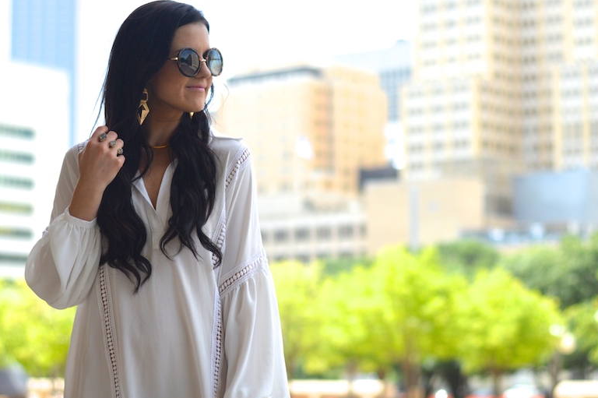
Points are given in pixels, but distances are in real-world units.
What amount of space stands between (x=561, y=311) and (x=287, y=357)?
18019mm

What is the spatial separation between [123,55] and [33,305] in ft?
119

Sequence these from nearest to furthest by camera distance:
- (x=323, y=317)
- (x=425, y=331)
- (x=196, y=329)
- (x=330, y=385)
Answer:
(x=196, y=329), (x=425, y=331), (x=323, y=317), (x=330, y=385)

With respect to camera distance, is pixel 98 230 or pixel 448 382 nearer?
pixel 98 230

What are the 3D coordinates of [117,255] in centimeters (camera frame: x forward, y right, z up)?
(271, -45, -14)

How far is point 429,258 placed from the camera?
3470 cm

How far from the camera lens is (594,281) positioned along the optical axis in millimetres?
54934

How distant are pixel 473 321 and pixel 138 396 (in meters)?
34.0

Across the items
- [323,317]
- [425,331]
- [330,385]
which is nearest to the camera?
[425,331]

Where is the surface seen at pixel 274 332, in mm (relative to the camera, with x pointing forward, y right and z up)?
(2716, -60, -328)

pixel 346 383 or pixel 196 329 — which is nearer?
pixel 196 329

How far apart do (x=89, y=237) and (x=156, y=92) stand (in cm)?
42

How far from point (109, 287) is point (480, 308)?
34.0m

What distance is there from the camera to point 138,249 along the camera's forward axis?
2.71 m

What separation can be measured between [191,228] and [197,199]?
3.0 inches

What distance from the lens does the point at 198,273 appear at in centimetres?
272

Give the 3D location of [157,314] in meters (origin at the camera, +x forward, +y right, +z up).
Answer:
(2.69, -0.34, -0.28)

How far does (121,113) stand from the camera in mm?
2873

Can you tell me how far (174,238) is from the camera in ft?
8.97

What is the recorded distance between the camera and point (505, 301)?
3747 centimetres

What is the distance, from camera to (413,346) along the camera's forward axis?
33.0 m

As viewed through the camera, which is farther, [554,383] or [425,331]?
[554,383]

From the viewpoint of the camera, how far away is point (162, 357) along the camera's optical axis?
2.66 metres
